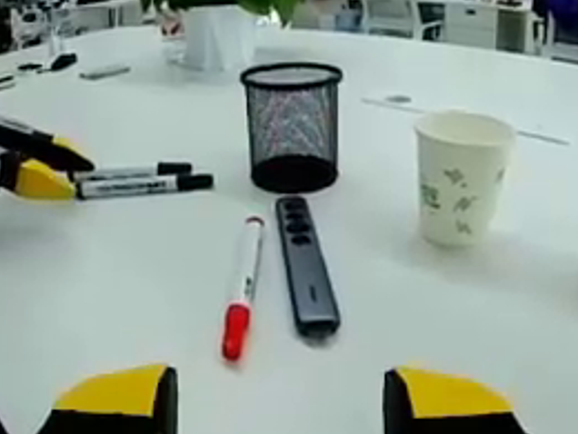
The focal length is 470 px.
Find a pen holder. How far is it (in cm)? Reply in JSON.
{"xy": [290, 96], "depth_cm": 37.4}
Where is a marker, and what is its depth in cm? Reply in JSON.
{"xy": [252, 245], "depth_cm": 31.2}
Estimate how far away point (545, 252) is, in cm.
29.5
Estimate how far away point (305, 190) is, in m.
0.408
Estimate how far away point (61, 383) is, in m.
0.212
